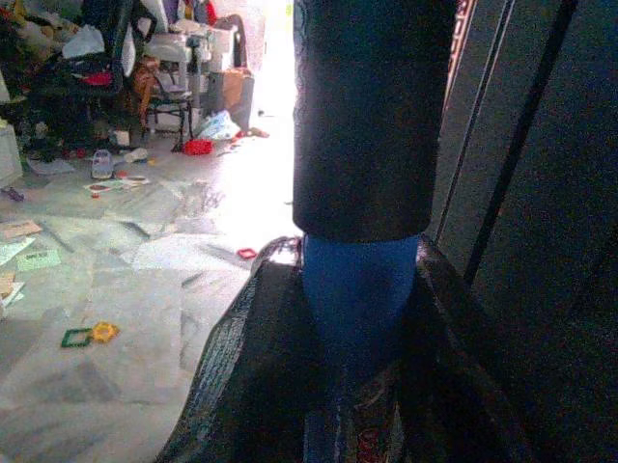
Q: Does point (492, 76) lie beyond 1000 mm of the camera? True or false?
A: false
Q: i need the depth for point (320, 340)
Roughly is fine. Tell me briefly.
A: Maybe 69 mm.
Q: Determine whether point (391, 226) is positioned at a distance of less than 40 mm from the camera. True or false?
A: false
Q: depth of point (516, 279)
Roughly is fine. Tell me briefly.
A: Estimated at 515 mm.
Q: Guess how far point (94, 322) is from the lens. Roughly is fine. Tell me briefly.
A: Looks like 1227 mm.
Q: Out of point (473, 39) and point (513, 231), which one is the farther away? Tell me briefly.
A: Looks like point (513, 231).
